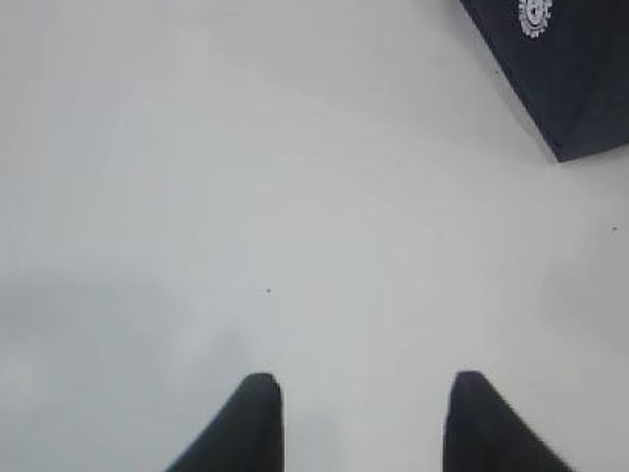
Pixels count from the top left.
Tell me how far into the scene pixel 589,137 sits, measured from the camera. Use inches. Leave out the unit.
17
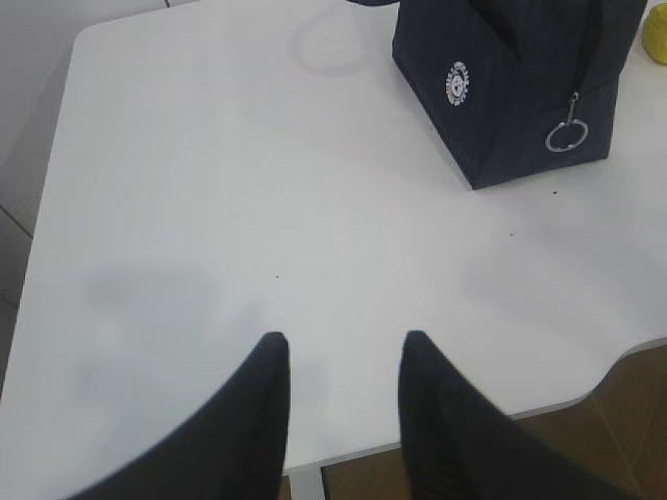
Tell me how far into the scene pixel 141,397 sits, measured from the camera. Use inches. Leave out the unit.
15
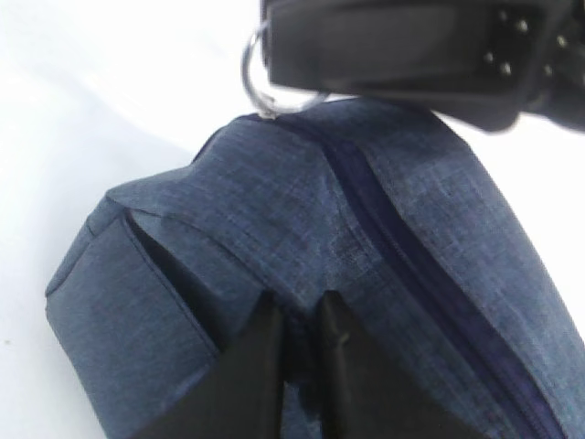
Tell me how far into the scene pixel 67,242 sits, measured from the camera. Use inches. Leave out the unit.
10
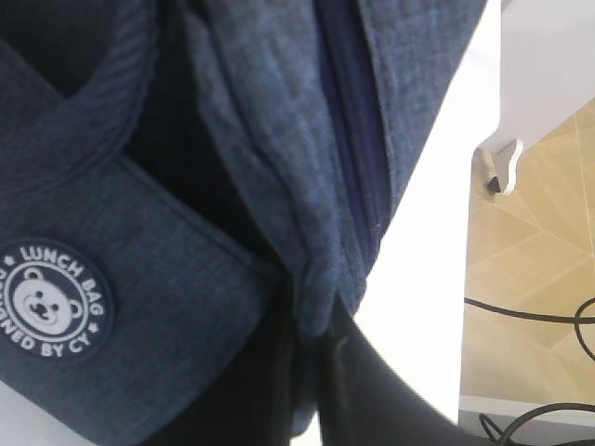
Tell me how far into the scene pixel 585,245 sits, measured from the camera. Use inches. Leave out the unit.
71
